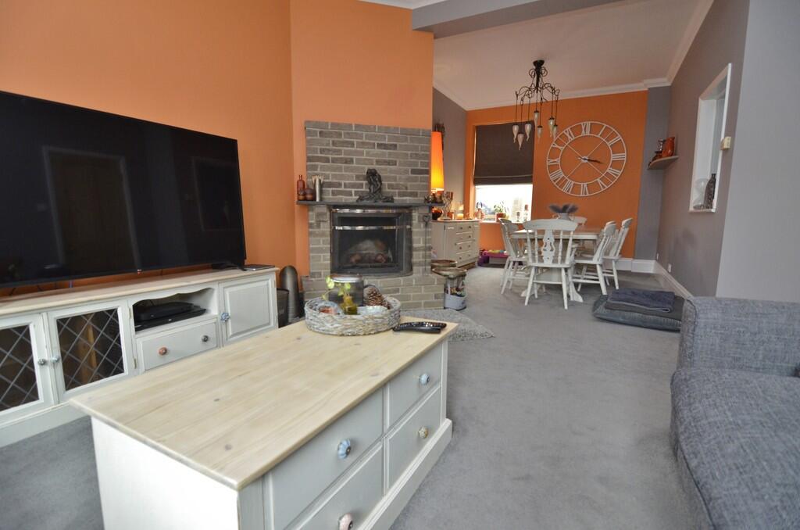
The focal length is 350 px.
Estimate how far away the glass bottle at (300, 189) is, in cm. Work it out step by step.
Edges: (301, 174), (301, 200)
True size: about 22.8 cm
Size in pixels = 200 - 174 = 26 px
Depth = focal length * true size / size in pixels = 350 * 22.8 / 26 = 306.9 cm
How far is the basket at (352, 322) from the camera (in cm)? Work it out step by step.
Edges: (304, 316), (400, 316)
True size: about 38.3 cm
Size in pixels = 400 - 304 = 96 px
Depth = focal length * true size / size in pixels = 350 * 38.3 / 96 = 139.6 cm
